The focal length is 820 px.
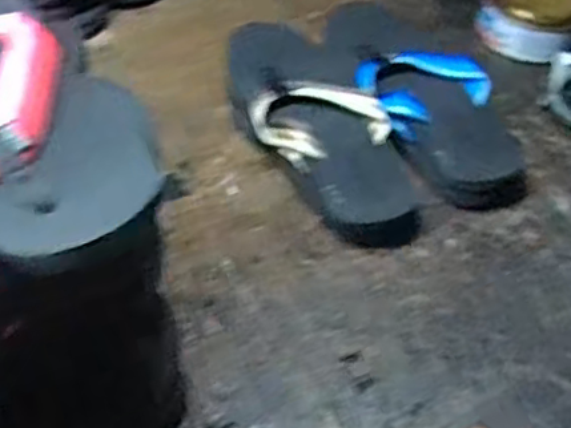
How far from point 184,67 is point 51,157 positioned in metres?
0.399

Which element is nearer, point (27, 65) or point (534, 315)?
point (27, 65)

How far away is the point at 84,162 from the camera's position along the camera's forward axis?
1.304 ft

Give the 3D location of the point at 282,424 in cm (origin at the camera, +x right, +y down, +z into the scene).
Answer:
(-0.2, 14.1, 54.7)

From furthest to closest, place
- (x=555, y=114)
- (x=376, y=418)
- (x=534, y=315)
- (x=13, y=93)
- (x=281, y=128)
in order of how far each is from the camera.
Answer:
(x=555, y=114), (x=281, y=128), (x=534, y=315), (x=376, y=418), (x=13, y=93)

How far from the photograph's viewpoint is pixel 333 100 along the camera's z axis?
68.3 cm

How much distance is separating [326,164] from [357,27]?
0.214 meters

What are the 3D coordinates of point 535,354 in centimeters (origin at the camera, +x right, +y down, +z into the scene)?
(18.2, 10.2, 58.7)

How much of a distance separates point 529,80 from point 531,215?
0.619 ft

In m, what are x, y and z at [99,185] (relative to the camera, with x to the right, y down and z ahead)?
(-0.089, -0.014, 0.393)

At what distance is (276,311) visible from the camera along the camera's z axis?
0.604 m

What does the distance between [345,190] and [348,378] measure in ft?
0.515

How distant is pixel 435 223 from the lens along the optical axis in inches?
26.19

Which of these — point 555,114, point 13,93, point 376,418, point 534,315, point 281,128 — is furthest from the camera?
point 555,114

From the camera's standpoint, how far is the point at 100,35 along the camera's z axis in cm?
80.9

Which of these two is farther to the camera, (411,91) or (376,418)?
(411,91)

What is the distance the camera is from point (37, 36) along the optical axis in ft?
1.406

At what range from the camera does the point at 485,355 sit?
586 millimetres

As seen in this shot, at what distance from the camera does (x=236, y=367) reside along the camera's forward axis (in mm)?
573

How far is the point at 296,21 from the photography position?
0.804m

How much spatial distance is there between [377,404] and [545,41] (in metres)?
0.420

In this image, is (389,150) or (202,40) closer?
(389,150)

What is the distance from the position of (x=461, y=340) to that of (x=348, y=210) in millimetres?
136
